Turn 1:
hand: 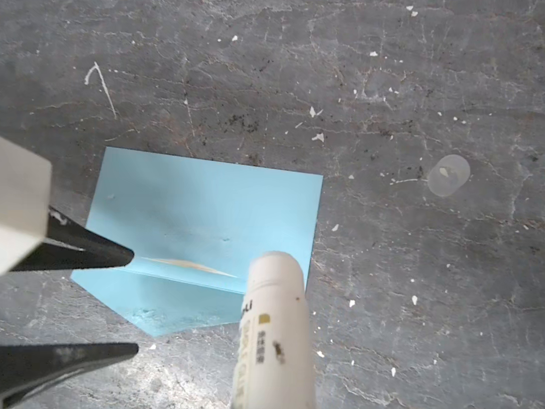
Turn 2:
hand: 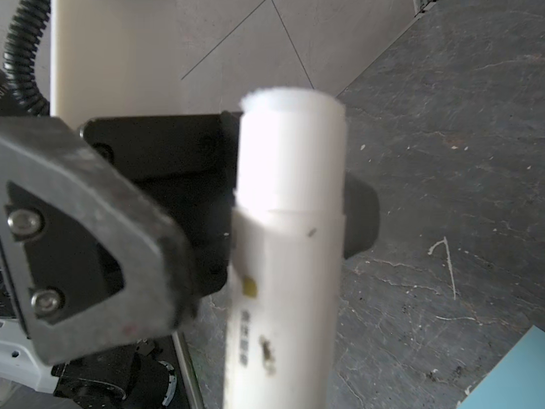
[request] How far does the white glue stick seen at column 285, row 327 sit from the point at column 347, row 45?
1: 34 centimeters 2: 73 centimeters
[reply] 2
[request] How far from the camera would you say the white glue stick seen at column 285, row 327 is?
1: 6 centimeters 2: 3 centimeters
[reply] 1
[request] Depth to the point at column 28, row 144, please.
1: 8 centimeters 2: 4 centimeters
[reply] 1
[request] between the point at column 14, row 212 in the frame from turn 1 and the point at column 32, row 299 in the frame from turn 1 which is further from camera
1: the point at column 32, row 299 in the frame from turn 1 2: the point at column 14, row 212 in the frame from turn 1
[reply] 1
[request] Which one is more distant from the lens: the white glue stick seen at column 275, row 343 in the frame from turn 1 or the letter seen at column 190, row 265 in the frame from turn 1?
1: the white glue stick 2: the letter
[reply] 2
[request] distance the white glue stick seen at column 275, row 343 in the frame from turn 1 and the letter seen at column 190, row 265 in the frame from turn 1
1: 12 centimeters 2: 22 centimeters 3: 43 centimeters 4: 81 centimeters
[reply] 2
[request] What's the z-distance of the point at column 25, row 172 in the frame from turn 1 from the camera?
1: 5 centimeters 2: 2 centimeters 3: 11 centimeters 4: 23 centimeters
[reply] 3
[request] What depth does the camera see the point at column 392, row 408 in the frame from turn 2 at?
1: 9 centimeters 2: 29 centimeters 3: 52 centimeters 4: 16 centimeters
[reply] 2
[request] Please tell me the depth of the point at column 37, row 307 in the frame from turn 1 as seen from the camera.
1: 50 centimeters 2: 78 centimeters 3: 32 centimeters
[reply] 3
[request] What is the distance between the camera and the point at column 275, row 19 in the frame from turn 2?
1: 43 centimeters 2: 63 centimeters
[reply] 2
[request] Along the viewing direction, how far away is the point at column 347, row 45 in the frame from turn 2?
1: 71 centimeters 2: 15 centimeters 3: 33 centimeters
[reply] 1
